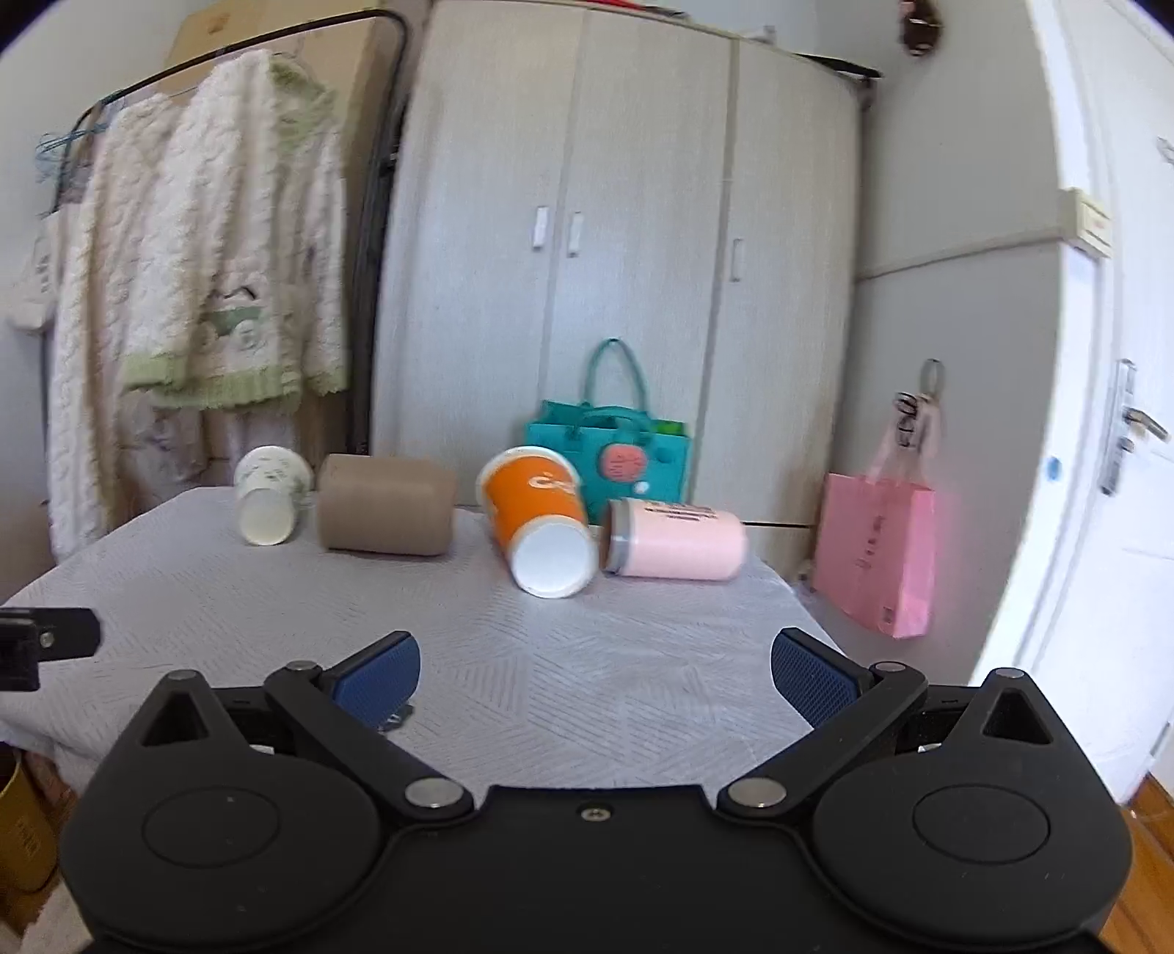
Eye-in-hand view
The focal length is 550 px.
Operator: Compared with the spot now at the image centre, does the pink bag seen at (874, 551) slip out of the picture earlier or later when the camera turns left?
(1) earlier (2) later
Robot: 1
Operator: Is the pink bag seen at (874, 551) more or less of a hazard to an arm working on the right side of the view than to one on the left?
(1) less (2) more
Robot: 2
